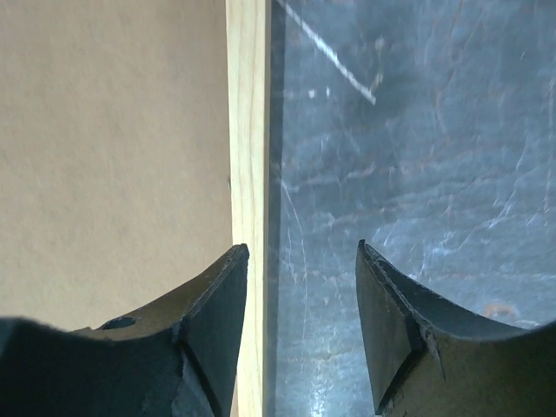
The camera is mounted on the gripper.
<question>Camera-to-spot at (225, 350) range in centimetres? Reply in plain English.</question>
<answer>Depth: 10.4 centimeters.</answer>
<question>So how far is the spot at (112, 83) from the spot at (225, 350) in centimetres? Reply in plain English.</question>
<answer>They're about 12.8 centimeters apart.</answer>
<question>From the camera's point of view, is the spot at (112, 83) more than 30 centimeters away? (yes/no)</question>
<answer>No</answer>
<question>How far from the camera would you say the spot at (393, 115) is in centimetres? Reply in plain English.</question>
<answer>The camera is 16.5 centimeters from the spot at (393, 115).</answer>
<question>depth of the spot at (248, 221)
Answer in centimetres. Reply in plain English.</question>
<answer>Its depth is about 18.6 centimeters.</answer>
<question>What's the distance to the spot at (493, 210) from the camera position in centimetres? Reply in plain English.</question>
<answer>17.6 centimeters, roughly.</answer>
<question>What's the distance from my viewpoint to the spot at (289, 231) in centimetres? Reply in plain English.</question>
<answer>Depth: 19.5 centimeters.</answer>
